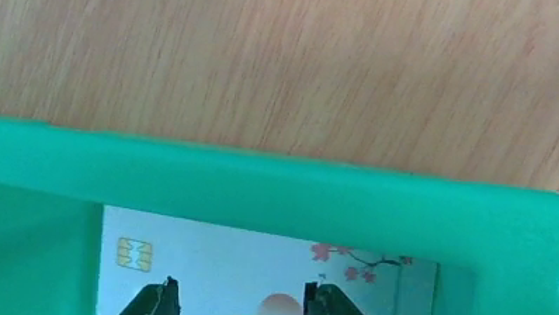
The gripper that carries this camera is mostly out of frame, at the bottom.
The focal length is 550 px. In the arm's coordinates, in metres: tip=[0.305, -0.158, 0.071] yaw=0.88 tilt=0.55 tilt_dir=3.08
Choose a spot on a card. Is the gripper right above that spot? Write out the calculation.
Card: pixel (243, 277)
Going straight down, the gripper lands at: (310, 244)
Error right in the picture ≈ -0.019 m
Error up in the picture ≈ -0.010 m
Picture right, in the arm's axes = (cos(yaw), sin(yaw)) = (cos(0.88), sin(0.88)) = (0.637, 0.771)
Picture up, in the arm's axes = (-sin(yaw), cos(yaw)) = (-0.771, 0.637)
Move = error right × picture right + error up × picture up = -0.019 × (0.637, 0.771) + (-0.010) × (-0.771, 0.637) = (-0.004, -0.021) m
Target = tip + move = (0.305, -0.158) + (-0.004, -0.021) = (0.301, -0.179) m
Length of the move = √((-0.004)² + (-0.021)²) = 0.021 m
Lined up (within 0.02 m)? 0.021 ≥ 0.02, so no
